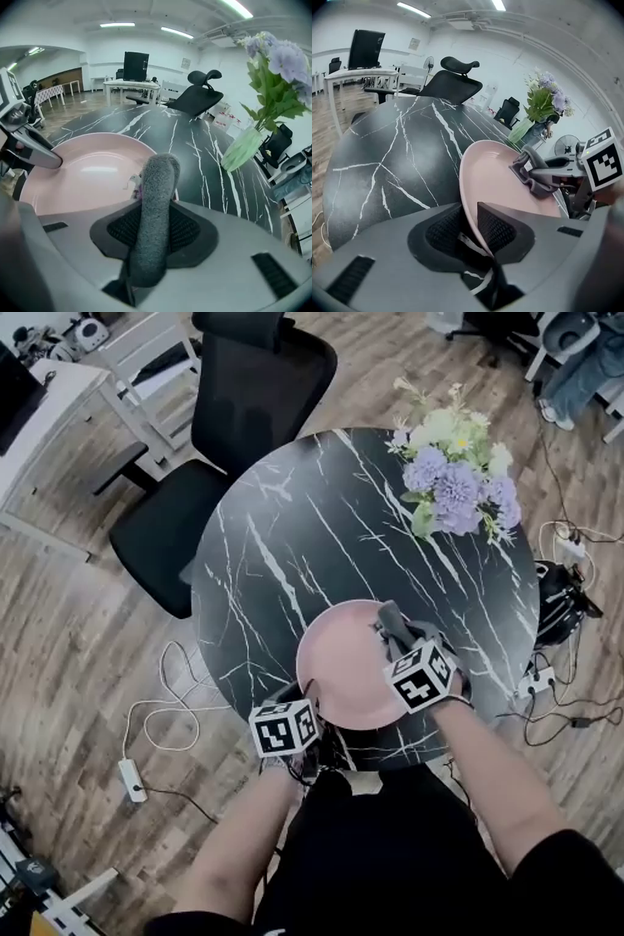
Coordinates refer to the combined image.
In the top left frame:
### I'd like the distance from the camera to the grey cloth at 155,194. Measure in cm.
The depth is 8.8 centimeters.

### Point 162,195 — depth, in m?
About 0.088 meters from the camera.

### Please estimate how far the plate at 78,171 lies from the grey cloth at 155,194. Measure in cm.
I'd say 15.7 centimeters.

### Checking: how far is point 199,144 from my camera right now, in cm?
27.8 centimeters.

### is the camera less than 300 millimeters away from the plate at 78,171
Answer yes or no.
Yes.

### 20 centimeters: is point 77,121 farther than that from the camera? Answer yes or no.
Yes.

